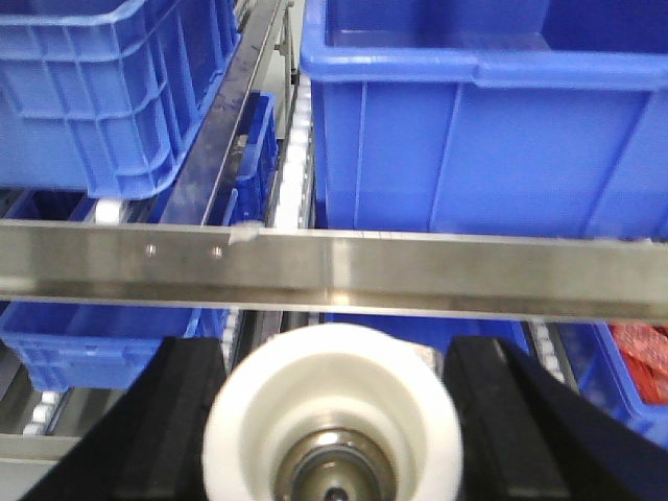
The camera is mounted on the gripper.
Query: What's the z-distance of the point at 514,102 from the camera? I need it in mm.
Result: 363 mm
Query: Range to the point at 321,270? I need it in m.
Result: 0.456 m
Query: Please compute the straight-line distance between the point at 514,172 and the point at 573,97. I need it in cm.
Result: 7.0 cm
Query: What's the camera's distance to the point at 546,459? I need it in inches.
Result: 3.1 in
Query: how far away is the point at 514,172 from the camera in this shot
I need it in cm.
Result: 40.6 cm
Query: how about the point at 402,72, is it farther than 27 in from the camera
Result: no
